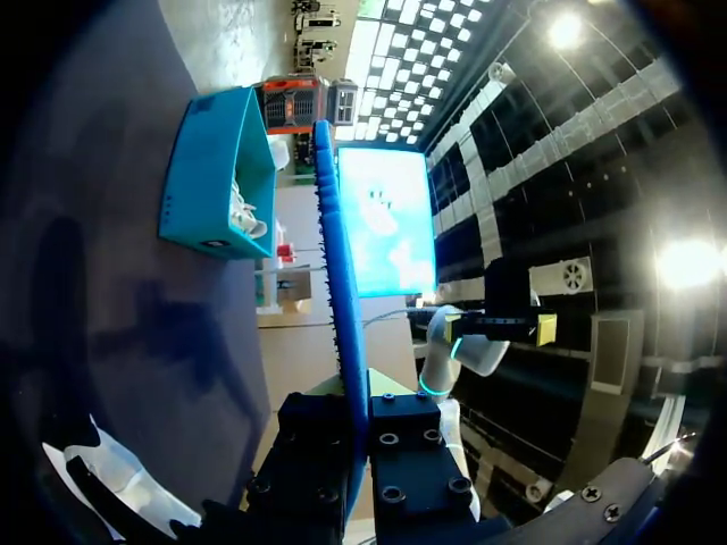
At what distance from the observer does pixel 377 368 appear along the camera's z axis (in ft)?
7.091

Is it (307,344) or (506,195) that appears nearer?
(307,344)

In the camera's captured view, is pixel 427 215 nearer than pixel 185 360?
No

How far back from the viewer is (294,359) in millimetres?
2070

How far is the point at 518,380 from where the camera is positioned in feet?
13.218

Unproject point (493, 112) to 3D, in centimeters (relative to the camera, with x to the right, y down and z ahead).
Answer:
(307.5, -384.3, 397.2)

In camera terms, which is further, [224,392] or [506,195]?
[506,195]

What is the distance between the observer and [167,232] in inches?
11.28

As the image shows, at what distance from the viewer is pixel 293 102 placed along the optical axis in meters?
2.255

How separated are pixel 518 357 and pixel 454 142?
5.642 metres

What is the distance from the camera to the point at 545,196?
329.8 cm

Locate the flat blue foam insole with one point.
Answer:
[339, 284]

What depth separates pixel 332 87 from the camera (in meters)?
2.257

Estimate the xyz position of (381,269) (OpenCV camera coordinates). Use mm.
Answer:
(129, -55, 1569)

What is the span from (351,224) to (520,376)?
4903 mm

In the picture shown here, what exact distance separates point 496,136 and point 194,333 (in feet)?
19.713

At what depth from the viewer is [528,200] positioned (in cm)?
369.8

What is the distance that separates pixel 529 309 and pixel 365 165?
1524 millimetres
